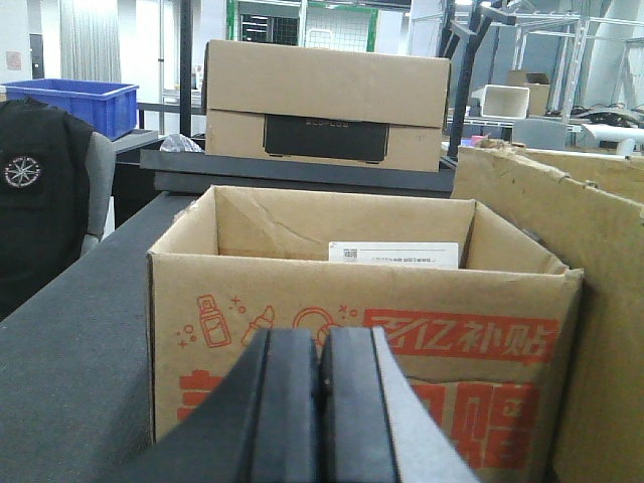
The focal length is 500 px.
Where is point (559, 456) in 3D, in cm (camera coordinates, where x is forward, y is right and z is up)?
(26.3, 13.0, -12.5)

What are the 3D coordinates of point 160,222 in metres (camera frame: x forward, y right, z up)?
(0.796, -0.242, -0.006)

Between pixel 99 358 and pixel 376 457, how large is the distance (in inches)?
15.91

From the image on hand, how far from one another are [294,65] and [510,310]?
0.82 m

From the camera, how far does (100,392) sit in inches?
14.60

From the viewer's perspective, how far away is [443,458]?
0.07 metres

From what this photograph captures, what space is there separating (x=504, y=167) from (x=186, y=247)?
21.9cm

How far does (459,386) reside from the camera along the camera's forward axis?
245 mm

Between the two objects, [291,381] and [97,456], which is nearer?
[291,381]

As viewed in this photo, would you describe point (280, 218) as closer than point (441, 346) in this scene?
No

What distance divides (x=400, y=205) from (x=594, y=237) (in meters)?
0.15

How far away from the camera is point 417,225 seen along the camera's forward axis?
0.38 metres

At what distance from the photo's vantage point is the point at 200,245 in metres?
0.32

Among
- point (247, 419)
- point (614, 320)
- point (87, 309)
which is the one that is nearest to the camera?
point (247, 419)

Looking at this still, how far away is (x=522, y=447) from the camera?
259 millimetres

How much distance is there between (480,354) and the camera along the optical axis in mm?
240

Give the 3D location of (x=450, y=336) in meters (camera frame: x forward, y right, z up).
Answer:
(0.236, 0.065, -0.055)

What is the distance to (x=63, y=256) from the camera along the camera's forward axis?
1.13 metres

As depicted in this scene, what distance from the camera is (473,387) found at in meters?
0.25

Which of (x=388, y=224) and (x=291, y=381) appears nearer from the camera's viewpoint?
(x=291, y=381)

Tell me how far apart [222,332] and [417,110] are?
31.41 inches

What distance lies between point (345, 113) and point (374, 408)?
905 mm

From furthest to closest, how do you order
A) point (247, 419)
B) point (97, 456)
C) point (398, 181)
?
point (398, 181)
point (97, 456)
point (247, 419)
